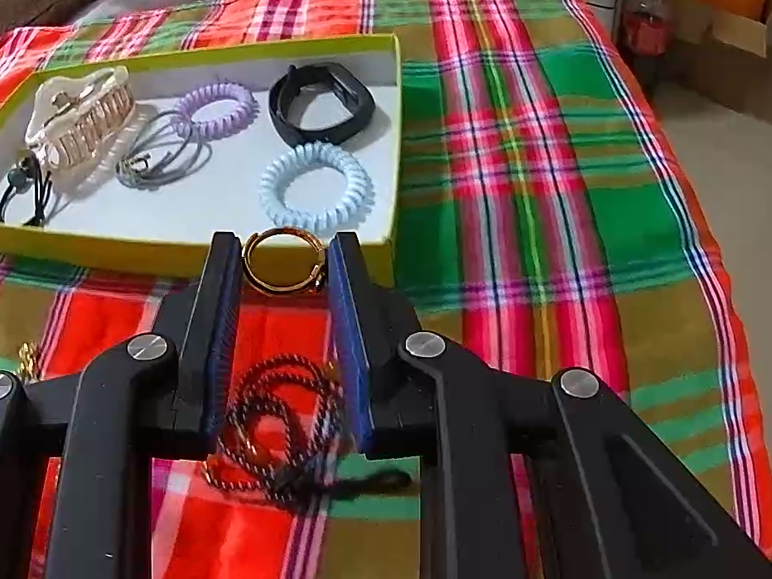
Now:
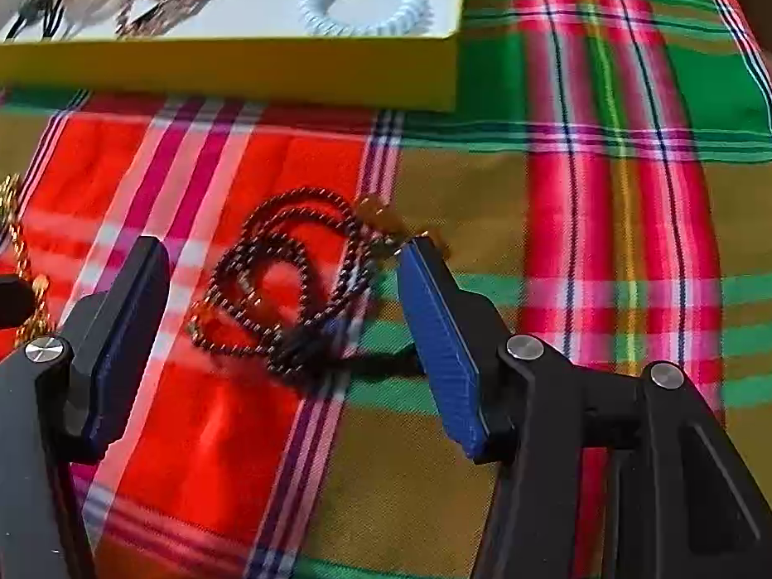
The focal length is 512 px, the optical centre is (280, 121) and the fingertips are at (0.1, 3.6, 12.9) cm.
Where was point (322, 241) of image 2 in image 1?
[299, 398]
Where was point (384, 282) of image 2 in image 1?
[349, 425]
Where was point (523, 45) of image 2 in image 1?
[458, 211]
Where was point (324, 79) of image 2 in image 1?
[288, 261]
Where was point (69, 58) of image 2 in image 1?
[66, 244]
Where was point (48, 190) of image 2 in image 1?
[64, 357]
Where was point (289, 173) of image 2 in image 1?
[268, 344]
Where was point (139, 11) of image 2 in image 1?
[120, 186]
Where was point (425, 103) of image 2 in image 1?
[372, 279]
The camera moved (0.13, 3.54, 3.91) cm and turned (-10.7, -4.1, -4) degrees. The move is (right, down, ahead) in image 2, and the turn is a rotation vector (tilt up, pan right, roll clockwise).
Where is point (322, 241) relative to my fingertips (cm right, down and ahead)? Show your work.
Same point in image 1: (299, 398)
Lens distortion: too large to triangulate
Depth ~ 15.0 cm
Right of the camera = (x - centre x) * depth / focal length = (322 - 280) * 15.0 / 512 = 1.2 cm
Down from the camera = (y - centre y) * depth / focal length = (241 - 121) * 15.0 / 512 = 3.5 cm
Offset = (right, down, depth) - fingertips = (1.2, 3.5, 15.0) - (0.1, 3.6, 12.9) = (1.1, -0.1, 2.1) cm
Between the fingers? no
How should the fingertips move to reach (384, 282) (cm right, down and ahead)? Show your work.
Same point in image 1: (349, 425)
Lens distortion: too large to triangulate
Depth ~ 13.7 cm
Right of the camera ~ 2.9 cm
Down from the camera ~ 4.5 cm
Offset = (right, down, depth) - fingertips = (2.9, 4.5, 13.7) - (0.1, 3.6, 12.9) = (2.8, 0.9, 0.8) cm
Between the fingers? maybe
